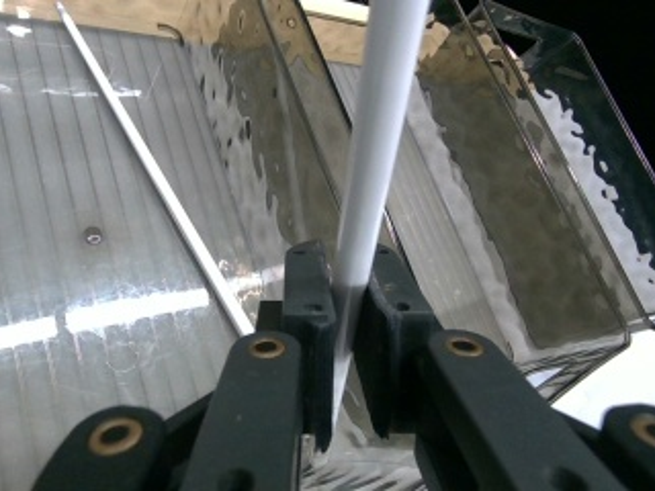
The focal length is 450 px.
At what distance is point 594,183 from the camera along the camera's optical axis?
43.0 cm

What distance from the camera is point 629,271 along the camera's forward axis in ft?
1.356

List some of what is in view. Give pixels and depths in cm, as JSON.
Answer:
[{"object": "white chopstick", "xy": [377, 144], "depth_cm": 7.2}]

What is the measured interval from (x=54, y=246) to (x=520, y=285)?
0.290 meters

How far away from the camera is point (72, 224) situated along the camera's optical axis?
0.610 ft

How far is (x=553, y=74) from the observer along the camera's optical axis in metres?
0.450

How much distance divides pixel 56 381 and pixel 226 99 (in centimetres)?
15.4

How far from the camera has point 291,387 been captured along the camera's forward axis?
0.061 m

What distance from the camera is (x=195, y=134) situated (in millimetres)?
239

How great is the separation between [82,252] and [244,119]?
0.098m

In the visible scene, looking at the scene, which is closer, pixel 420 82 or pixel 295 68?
pixel 295 68

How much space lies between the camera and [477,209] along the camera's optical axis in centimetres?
34.3

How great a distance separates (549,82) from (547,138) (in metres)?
0.182

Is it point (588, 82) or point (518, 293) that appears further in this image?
point (588, 82)

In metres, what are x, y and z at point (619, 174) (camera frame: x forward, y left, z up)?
(0.414, -0.262, 0.063)

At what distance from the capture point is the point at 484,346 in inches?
2.83

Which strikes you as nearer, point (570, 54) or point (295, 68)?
point (295, 68)

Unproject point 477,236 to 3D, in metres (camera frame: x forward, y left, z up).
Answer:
(0.337, -0.111, 0.007)
